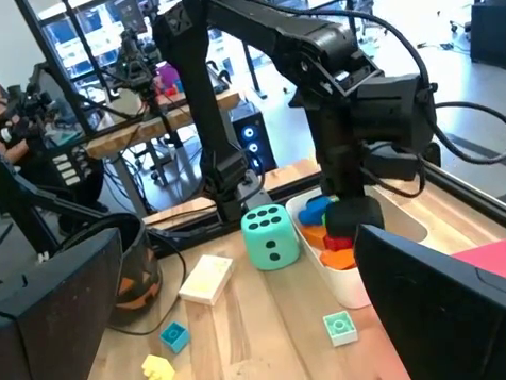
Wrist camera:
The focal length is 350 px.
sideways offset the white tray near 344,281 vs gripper Roughly 15.6 centimetres to the right for the white tray near 344,281.
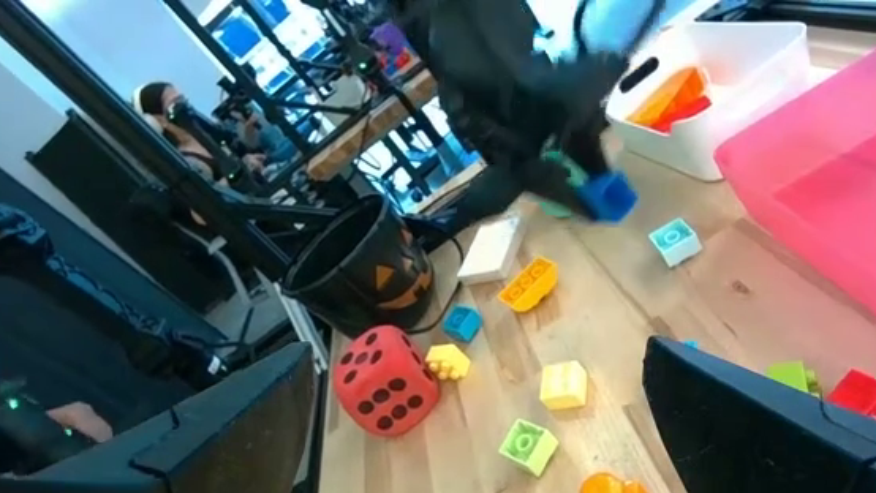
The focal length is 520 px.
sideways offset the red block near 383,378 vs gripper Roughly 6.8 centimetres to the left for the red block near 383,378.
